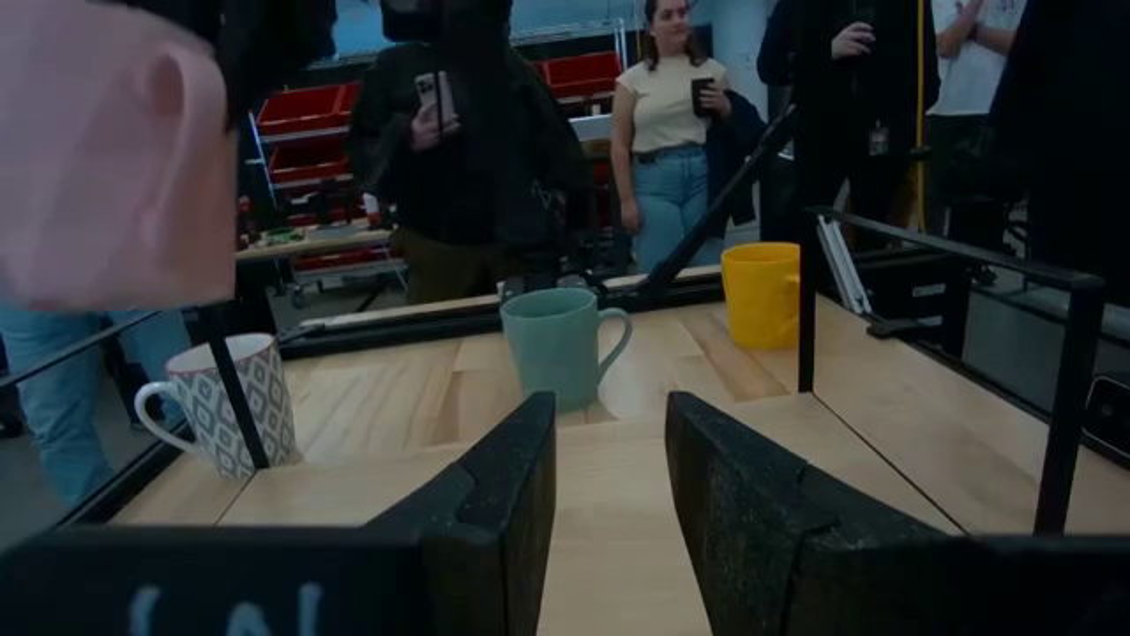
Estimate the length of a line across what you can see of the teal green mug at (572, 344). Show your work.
True size ≈ 11.5 cm
Edge pixels: (555, 289), (590, 402)
Size in the image = sqrt((590 - 555)^2 + (402 - 289)^2) = 118 px
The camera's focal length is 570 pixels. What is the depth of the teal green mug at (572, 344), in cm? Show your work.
Distance = focal length * true size / size in the image = 570 * 11.5 / 118 = 55.6 cm
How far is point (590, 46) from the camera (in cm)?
322.8
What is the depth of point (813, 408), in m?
0.402
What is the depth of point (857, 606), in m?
0.050
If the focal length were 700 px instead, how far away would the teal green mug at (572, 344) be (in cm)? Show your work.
Distance = focal length * true size / size in the image = 700 * 11.5 / 118 = 68.2 cm
